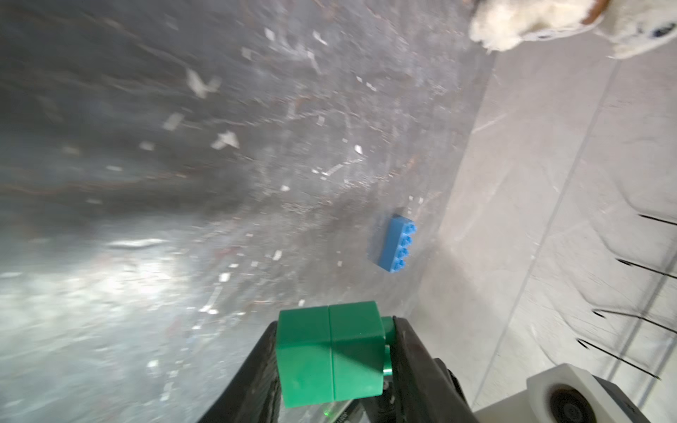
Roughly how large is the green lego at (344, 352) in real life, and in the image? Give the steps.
True span ≈ 3.6 cm
Edge pixels: (276, 360), (388, 348)
Apparent span = √((388 − 276)² + (360 − 348)²) = 113 px
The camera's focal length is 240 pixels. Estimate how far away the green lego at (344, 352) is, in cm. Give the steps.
Depth = focal length × true span ÷ apparent span = 240 × 3.6 ÷ 113 = 7.6 cm
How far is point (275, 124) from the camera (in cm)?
13.0
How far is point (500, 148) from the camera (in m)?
0.508
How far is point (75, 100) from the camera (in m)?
0.074
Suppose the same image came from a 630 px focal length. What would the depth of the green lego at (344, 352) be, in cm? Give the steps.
Depth = focal length × true span ÷ apparent span = 630 × 3.6 ÷ 113 = 20.1 cm
